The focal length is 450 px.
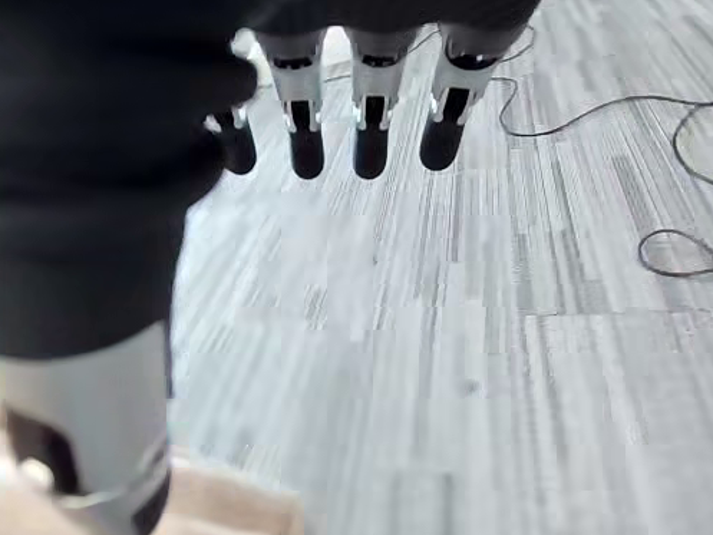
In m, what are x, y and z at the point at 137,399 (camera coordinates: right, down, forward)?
(-0.037, 0.022, 0.076)

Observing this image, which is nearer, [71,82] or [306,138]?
[71,82]

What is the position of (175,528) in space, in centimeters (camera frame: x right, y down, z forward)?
(-7.2, 10.4, 18.1)

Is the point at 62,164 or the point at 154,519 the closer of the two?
the point at 62,164

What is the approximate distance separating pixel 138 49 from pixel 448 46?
92 mm

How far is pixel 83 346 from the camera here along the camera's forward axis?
66 mm

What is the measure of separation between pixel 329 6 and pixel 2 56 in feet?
0.154

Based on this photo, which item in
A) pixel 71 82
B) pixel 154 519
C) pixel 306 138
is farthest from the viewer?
pixel 306 138

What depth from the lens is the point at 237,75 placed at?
61 mm

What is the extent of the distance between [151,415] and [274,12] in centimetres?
7.0

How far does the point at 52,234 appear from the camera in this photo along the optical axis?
54mm

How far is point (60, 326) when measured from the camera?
0.063 meters

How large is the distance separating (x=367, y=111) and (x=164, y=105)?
12.5 cm

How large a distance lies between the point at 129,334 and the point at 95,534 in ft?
0.146

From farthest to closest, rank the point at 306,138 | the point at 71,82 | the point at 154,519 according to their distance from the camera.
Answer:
the point at 306,138 → the point at 154,519 → the point at 71,82

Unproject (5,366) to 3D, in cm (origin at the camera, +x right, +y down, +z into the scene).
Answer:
(-5.0, 1.4, 6.5)

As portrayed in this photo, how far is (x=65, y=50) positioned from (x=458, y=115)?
12.9 cm

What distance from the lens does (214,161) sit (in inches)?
2.61

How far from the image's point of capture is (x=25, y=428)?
0.071 metres

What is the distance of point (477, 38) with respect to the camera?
3.98 inches

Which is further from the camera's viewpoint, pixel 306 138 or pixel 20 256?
pixel 306 138

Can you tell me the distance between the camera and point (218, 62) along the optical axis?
0.058 m

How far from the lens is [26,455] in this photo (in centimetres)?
7.5
